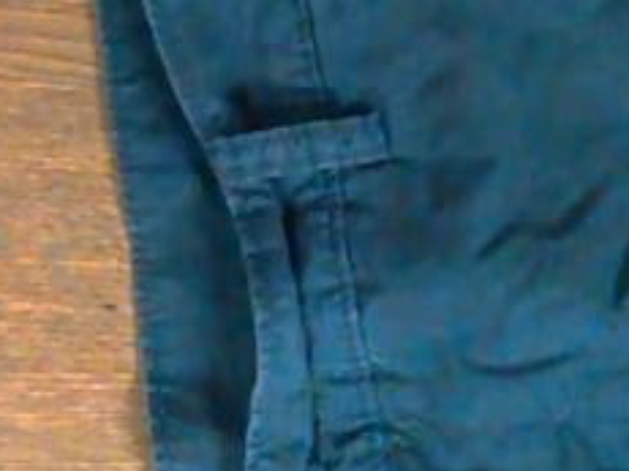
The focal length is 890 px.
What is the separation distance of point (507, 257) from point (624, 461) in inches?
2.42

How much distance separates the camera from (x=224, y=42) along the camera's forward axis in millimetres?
223

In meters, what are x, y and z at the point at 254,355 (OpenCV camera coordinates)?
(-0.014, 0.029, 0.221)

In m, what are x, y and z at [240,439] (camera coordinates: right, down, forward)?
(-0.018, 0.050, 0.221)

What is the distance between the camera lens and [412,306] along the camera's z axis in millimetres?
221

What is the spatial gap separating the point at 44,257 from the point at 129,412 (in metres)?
0.044

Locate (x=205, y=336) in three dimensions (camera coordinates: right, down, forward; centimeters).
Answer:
(-2.7, 2.5, 22.6)

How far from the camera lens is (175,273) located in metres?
0.228

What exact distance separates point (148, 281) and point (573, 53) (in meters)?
0.128

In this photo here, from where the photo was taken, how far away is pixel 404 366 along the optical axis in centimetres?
21.9

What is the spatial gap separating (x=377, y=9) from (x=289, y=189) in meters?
0.052

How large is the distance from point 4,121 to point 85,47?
0.028 m

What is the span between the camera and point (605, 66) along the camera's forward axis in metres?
0.235

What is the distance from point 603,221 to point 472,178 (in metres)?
0.037

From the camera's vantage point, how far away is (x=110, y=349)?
0.228 m

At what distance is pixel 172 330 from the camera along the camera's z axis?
0.747 ft

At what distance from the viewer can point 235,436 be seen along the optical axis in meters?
0.222

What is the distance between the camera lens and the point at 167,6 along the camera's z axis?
0.222m
